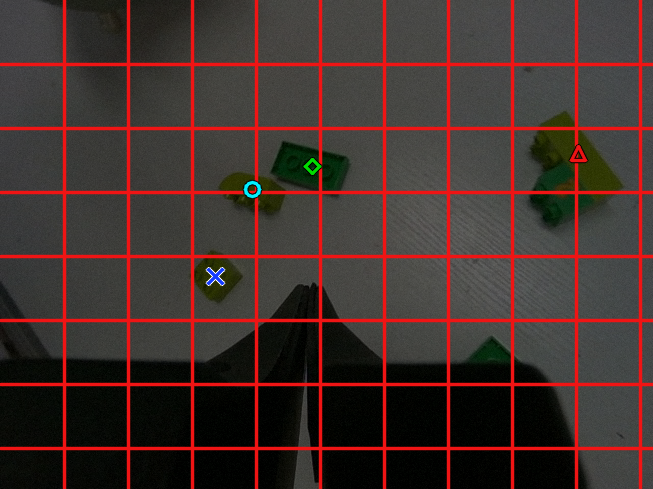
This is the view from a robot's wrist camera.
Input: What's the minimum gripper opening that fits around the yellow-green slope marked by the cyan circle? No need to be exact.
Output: ~1 inch.
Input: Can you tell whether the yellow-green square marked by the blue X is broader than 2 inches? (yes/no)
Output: No.
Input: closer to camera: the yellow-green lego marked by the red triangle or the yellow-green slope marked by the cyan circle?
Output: The yellow-green lego.
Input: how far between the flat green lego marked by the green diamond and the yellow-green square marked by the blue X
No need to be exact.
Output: ~5 inches.
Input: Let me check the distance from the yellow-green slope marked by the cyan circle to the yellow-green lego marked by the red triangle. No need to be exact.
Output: ~9 inches.
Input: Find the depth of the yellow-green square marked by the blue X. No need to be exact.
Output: ~13 inches.
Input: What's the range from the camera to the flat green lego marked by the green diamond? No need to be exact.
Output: ~14 inches.
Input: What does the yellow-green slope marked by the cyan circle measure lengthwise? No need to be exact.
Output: ~2 inches.
